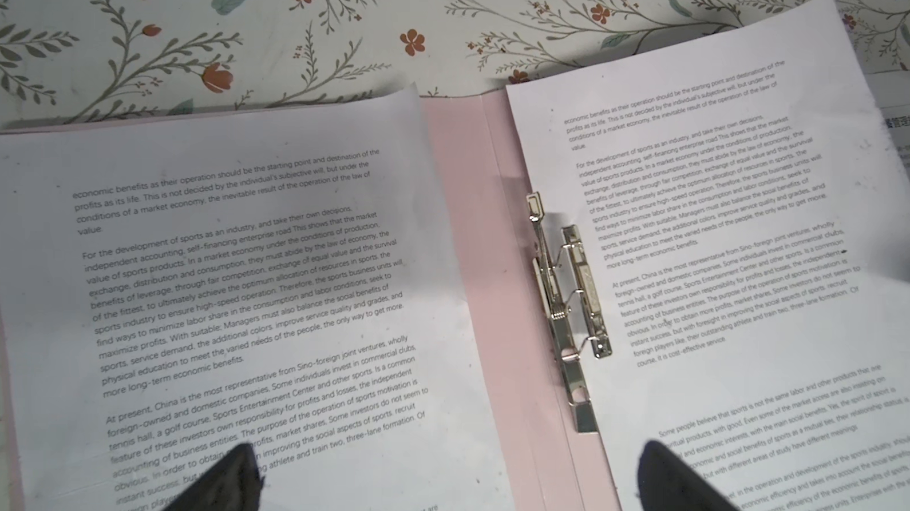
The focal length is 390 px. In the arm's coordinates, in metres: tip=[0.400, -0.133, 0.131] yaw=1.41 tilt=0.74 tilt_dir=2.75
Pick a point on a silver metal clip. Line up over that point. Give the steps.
Silver metal clip: at (566, 355)
Going straight down, the gripper lands at: (399, 405)
Error right in the image ≈ 0.096 m
Error up in the image ≈ 0.023 m
Image right, in the arm's axes = (cos(yaw), sin(yaw)) = (cos(1.41), sin(1.41)) = (0.160, 0.987)
Image up, in the arm's axes = (-sin(yaw), cos(yaw)) = (-0.987, 0.160)
Move = error right × image right + error up × image up = 0.096 × (0.160, 0.987) + 0.023 × (-0.987, 0.160) = (-0.007, 0.098) m
Goal = tip + move = (0.400, -0.133) + (-0.007, 0.098) = (0.393, -0.035) m
Distance to move = √((-0.007)² + 0.098²) = 0.098 m
Already lined up (within 0.02 m)? 0.098 ≥ 0.02, so no
